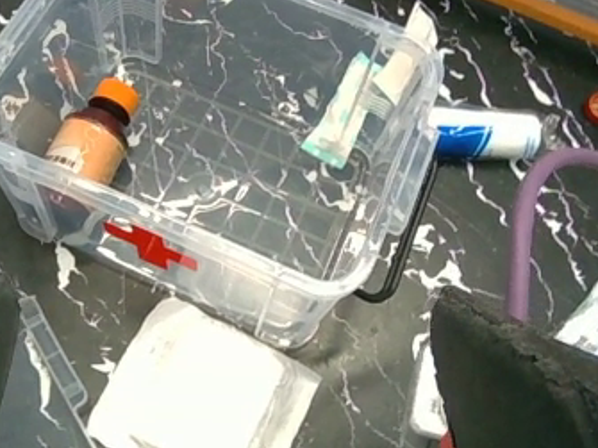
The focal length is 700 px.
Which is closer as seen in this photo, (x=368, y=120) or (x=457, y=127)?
(x=368, y=120)

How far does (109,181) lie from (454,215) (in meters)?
0.232

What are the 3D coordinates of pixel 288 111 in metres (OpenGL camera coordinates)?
(-0.008, 0.079, -0.490)

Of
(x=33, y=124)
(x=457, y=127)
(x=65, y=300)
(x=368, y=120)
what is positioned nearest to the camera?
(x=33, y=124)

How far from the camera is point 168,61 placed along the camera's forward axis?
1.599ft

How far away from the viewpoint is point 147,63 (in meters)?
0.496

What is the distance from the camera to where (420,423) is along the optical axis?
0.847 feet

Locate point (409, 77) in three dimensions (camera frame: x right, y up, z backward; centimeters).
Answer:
(6.1, 8.2, -39.7)

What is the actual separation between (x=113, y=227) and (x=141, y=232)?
24 mm

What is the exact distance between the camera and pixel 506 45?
1.832 ft

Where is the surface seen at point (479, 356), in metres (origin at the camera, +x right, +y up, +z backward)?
(0.030, -0.022, -0.123)

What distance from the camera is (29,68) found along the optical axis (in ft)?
1.181

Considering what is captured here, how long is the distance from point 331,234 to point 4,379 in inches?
13.39

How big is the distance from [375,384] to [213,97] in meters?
0.225

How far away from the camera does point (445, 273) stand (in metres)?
0.472

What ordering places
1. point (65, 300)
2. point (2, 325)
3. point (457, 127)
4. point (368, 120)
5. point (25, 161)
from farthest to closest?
point (457, 127) → point (368, 120) → point (65, 300) → point (25, 161) → point (2, 325)

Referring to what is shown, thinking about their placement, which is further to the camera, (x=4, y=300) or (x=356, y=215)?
(x=356, y=215)

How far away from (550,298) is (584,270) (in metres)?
0.035

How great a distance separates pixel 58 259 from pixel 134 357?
8.1cm

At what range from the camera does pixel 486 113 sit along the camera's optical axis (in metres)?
0.493

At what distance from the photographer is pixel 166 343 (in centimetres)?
41.3

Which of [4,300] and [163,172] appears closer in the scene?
[4,300]

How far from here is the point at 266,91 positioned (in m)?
0.479
